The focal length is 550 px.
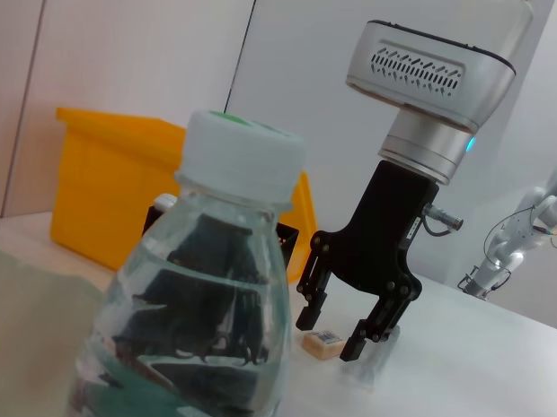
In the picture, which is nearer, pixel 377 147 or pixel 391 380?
pixel 391 380

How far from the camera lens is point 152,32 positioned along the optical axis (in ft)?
2.003

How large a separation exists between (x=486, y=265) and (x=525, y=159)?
69.6 cm

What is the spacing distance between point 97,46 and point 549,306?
2.191 metres

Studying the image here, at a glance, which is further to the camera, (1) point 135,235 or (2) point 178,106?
(2) point 178,106

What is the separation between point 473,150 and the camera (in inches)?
30.20

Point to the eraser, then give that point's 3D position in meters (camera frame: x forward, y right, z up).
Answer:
(322, 343), at (0.438, 0.035, -0.108)

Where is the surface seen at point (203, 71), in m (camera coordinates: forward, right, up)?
(0.748, -0.102, 0.188)

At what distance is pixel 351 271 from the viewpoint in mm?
402

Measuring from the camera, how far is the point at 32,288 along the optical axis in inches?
12.29

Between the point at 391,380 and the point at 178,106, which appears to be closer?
the point at 391,380

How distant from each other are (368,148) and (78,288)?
570 millimetres

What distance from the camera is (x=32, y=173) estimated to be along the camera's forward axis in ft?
1.702

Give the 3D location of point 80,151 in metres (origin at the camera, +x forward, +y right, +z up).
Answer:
(0.444, -0.161, 0.047)

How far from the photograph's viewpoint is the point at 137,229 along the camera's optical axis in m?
0.446

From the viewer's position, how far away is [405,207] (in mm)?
382

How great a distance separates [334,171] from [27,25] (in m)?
0.484

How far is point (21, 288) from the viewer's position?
0.312 m
